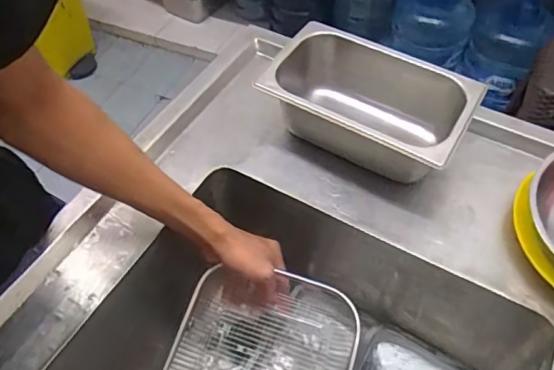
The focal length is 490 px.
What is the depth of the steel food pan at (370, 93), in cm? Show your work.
Opposite edges: (270, 65), (460, 140)
Actual size ≈ 27.7 cm
Size in the image = sqrt((460 - 270)^2 + (140 - 65)^2) = 204 px
Distance from the camera = focal length * actual size / size in the image = 490 * 27.7 / 204 = 66.5 cm
